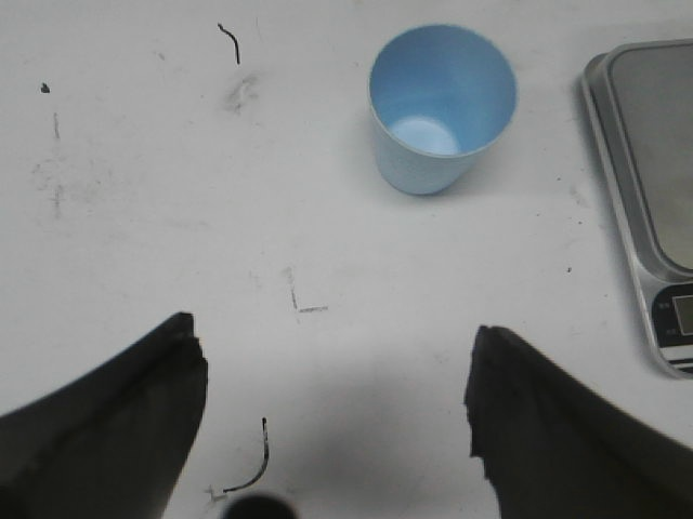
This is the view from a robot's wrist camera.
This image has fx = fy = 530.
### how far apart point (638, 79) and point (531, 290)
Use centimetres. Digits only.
14.2

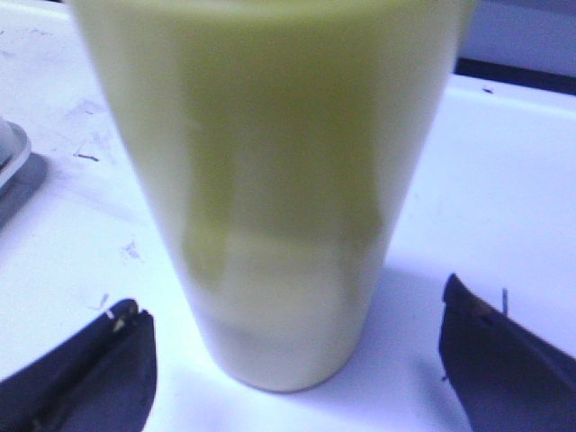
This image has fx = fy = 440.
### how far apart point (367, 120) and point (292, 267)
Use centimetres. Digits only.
4.0

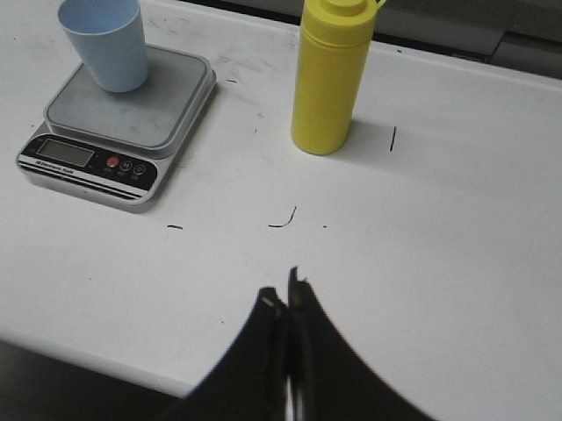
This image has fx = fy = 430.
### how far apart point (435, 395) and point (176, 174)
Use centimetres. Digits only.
31.7

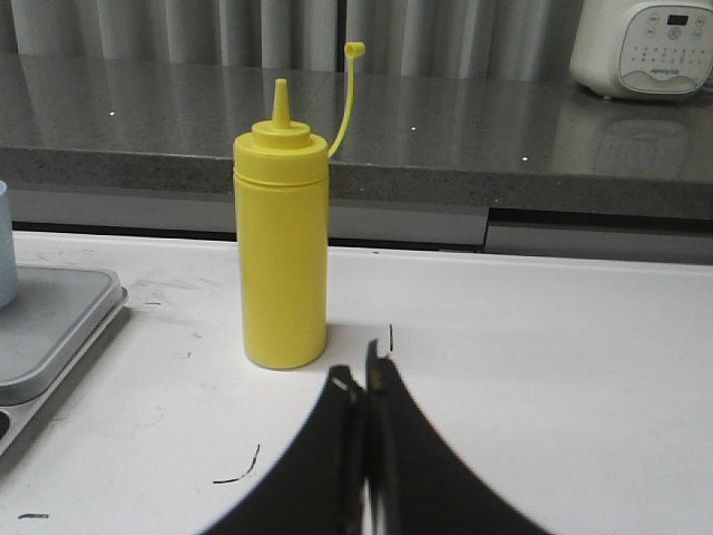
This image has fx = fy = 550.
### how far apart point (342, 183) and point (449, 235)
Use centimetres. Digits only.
13.1

